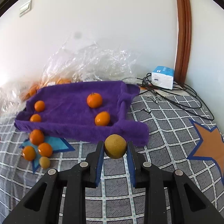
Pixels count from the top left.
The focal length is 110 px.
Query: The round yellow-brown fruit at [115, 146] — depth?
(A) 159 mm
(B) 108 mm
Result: B
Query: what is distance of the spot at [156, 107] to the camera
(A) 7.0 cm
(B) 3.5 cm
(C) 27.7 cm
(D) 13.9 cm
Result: C
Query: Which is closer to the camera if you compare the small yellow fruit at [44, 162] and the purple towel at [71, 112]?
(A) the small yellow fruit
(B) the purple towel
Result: A
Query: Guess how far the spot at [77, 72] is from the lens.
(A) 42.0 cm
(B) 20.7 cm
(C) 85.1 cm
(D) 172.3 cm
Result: A
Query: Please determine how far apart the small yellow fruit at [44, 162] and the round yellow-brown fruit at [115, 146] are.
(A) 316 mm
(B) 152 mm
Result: B
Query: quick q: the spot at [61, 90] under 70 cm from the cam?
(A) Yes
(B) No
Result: A
